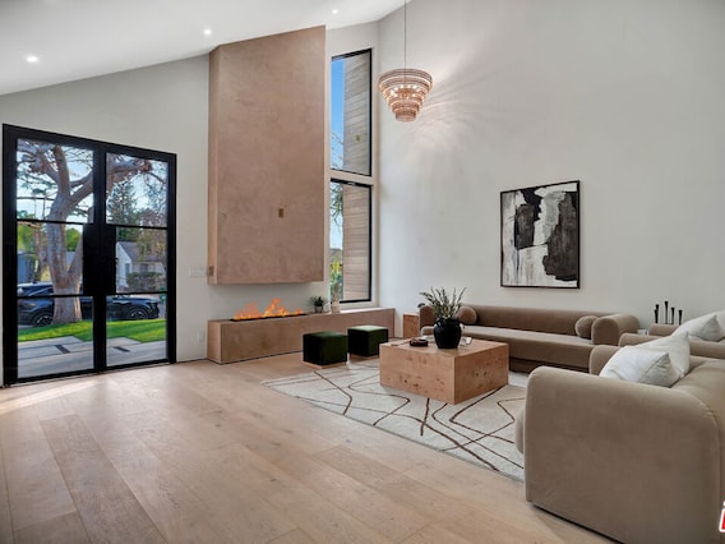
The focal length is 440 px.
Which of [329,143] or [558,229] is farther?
[329,143]

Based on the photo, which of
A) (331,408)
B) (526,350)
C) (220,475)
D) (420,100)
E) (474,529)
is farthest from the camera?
(420,100)

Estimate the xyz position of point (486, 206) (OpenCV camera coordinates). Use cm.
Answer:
(189, -100, 657)

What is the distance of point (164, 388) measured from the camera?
4.74 meters

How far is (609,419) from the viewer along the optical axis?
6.59ft

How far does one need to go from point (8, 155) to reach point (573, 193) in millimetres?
6569

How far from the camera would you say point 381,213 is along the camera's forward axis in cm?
830

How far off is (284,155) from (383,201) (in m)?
2.30

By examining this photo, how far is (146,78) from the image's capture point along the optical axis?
18.8ft

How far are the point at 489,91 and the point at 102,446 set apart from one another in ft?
21.0

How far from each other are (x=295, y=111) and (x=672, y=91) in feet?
16.2

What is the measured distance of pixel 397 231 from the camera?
7967mm

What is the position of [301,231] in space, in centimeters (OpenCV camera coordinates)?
(-94, -63, 683)

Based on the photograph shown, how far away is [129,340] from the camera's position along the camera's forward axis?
5.67m

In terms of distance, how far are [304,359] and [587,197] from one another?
4.24m

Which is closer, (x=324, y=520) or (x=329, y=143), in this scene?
(x=324, y=520)

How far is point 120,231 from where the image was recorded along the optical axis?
219 inches

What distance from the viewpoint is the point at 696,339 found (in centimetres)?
350

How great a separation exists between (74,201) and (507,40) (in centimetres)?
615

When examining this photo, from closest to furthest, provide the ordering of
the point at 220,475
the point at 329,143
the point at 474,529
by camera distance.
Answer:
the point at 474,529, the point at 220,475, the point at 329,143

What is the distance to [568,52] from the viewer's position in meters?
5.65

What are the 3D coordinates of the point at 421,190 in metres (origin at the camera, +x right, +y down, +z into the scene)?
(1.03, -1.41, 7.52)

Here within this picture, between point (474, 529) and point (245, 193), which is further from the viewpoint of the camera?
point (245, 193)
